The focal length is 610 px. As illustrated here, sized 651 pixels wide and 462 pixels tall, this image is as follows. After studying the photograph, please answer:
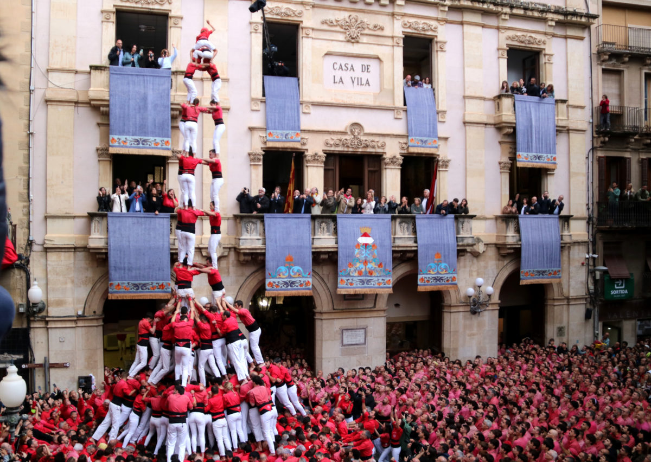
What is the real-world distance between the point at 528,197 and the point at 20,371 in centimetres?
2203

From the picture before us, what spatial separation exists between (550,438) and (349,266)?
11887 millimetres

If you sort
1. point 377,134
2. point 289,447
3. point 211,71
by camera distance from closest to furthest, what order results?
point 289,447, point 211,71, point 377,134

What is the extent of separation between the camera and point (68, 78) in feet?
71.9

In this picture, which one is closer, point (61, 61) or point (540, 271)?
point (61, 61)

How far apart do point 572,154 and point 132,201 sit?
19.4m

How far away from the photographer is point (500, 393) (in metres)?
18.6

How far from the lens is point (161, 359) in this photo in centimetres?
1588

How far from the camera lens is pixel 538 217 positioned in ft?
86.5

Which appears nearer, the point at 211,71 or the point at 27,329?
the point at 211,71

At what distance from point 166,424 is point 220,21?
1547 centimetres

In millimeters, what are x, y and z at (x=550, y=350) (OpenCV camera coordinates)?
(9042, 4810, 24719)

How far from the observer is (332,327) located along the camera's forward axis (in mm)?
24266

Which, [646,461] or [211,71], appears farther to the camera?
[211,71]

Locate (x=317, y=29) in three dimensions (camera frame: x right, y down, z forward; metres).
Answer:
(-0.34, -8.12, 24.78)

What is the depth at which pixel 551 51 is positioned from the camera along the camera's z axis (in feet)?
91.9

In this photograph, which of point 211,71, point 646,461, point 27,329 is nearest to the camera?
point 646,461

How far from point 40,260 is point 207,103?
832 centimetres

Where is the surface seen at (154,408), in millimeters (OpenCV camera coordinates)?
(-4140, 4284, 14867)

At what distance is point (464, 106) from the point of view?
2667 centimetres

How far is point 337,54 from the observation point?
990 inches

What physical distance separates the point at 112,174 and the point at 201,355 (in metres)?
10.8

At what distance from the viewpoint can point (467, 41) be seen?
26.8m
